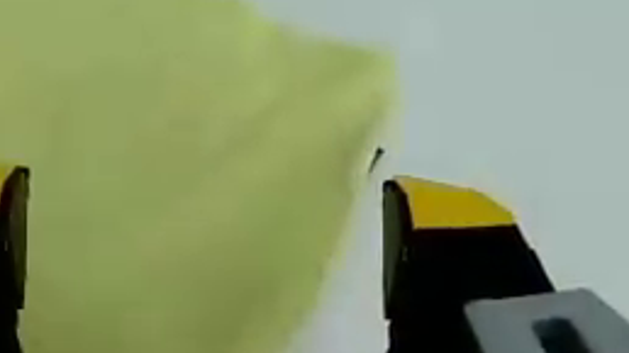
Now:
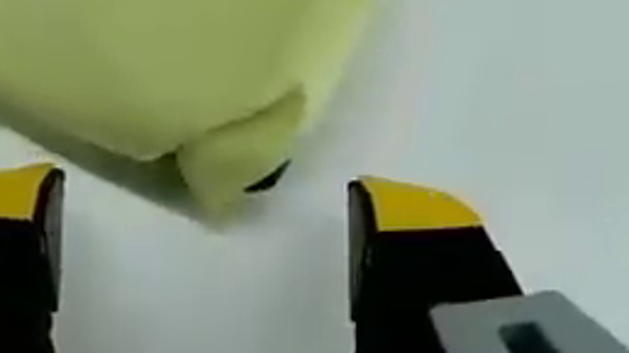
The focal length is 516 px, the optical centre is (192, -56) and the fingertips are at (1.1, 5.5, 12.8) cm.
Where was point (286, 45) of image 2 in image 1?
[233, 339]
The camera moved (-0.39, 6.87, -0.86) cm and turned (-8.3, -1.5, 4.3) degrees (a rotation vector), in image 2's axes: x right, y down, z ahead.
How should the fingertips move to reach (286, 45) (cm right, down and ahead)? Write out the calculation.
Same point in image 1: (233, 339)
Lens distortion: too large to triangulate
Depth by eye ~ 13.6 cm
Right of the camera = (x - centre x) * depth / focal length = (286 - 192) * 13.6 / 516 = 2.5 cm
Down from the camera = (y - centre y) * depth / focal length = (45 - (-56)) * 13.6 / 516 = 2.7 cm
Offset = (right, down, depth) - fingertips = (2.5, 2.7, 13.6) - (1.1, 5.5, 12.8) = (1.4, -2.8, 0.8) cm
Would the fingertips close on that exact spot? no
